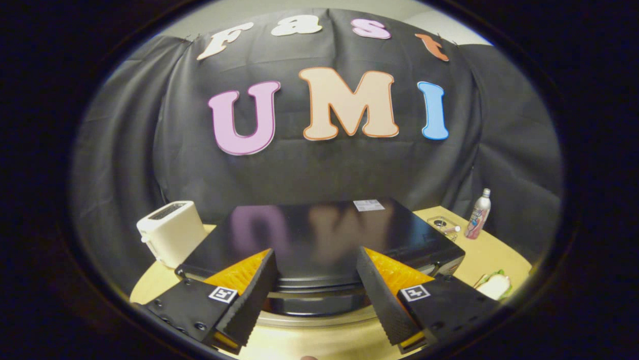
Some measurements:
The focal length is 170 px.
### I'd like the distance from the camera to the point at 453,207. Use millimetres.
700 millimetres from the camera.

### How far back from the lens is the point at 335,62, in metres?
Close to 0.478 metres.

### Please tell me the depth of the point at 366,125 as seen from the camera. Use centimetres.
55.0 centimetres.

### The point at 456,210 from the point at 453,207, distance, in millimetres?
About 47 millimetres.

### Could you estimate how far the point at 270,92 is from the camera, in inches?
It's roughly 19.5 inches from the lens.

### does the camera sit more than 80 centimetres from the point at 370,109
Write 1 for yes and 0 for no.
0

